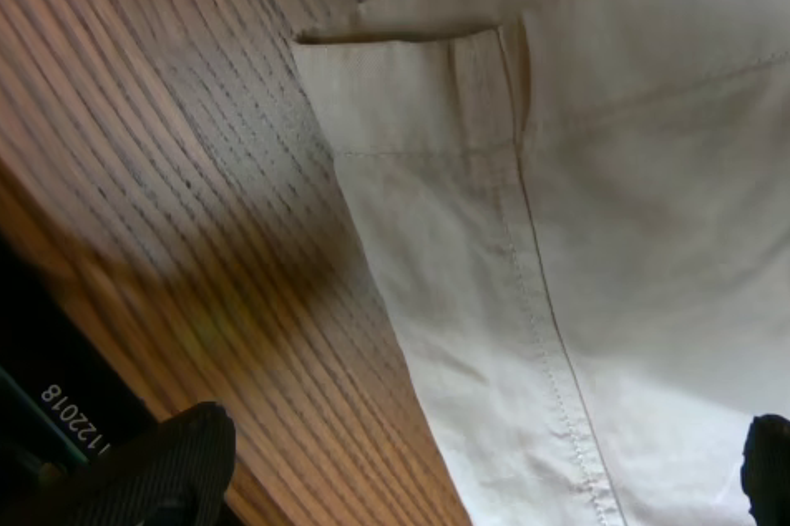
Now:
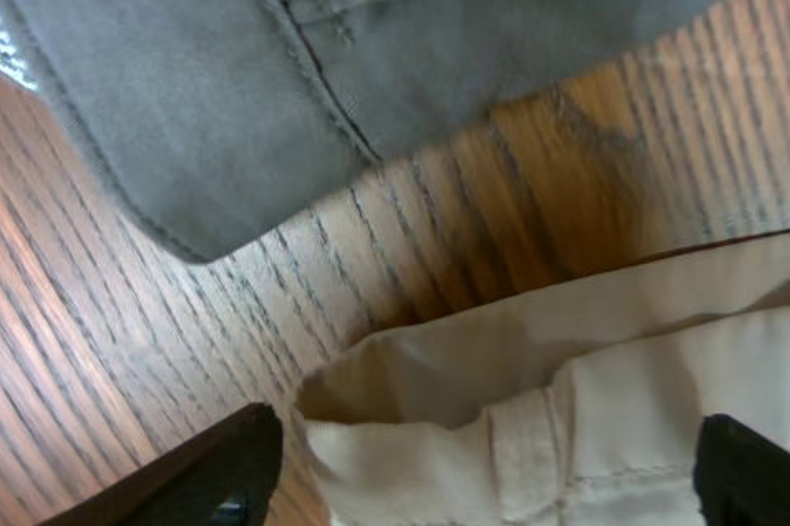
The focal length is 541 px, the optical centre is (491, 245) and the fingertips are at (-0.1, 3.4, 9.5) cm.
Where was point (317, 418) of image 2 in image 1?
[303, 43]
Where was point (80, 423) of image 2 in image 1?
[138, 119]
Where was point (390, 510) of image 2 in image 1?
[376, 135]
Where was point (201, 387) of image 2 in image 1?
[227, 76]
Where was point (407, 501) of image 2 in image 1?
[388, 126]
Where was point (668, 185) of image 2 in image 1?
out of view
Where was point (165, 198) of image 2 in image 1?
out of view
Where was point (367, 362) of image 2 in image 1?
[352, 22]
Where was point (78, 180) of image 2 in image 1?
out of view
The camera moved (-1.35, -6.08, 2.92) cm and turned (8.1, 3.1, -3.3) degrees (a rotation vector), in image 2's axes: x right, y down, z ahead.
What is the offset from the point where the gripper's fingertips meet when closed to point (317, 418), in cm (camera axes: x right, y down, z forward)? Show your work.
In image 1: (303, 43)
Lens distortion: small
Corrected for the turn = (303, 43) rotated by (-8.1, -3.1, 3.3) degrees = (288, 112)
Parallax in y = 112 - 418 = -306 px
Pixels from centre = 112 - 245 = -133 px
Depth = (focal length * move down - pixels from centre * move ahead) / parallax = (541 * (-6.08) - (-133) * 2.92) / (-306) = (-3289.28 - (-388.36)) / (-306) = -2900.92 / (-306) = 9.5 cm
Right of the camera = (x - centre x) * depth / focal length = (317 - 491) * 9.5 / 541 = -3.1 cm
Down from the camera = (y - centre y) * depth / focal length = (418 - 245) * 9.5 / 541 = 3.0 cm
Offset = (right, down, depth) - fingertips = (-3.1, 3.0, 9.5) - (-0.1, 3.4, 9.5) = (-3.0, -0.4, 0.0) cm
Would closing now pinch that exact spot? maybe
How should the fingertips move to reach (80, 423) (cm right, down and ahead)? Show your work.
In image 1: (138, 119)
Lens distortion: small
Corrected for the turn = (138, 119) rotated by (-8.1, -3.1, 3.3) degrees = (110, 173)
Parallax in y = 173 - 423 = -250 px
Pixels from centre = 173 - 245 = -72 px
Depth = (focal length * move down - pixels from centre * move ahead) / parallax = (541 * (-6.08) - (-72) * 2.92) / (-250) = (-3289.28 - (-210.24)) / (-250) = -3079.04 / (-250) = 12.3 cm
Right of the camera ~ -9.5 cm
Down from the camera ~ 4.1 cm
Offset = (right, down, depth) - fingertips = (-9.5, 4.1, 12.3) - (-0.1, 3.4, 9.5) = (-9.4, 0.7, 2.8) cm
Would closing now pinch that exact spot? no
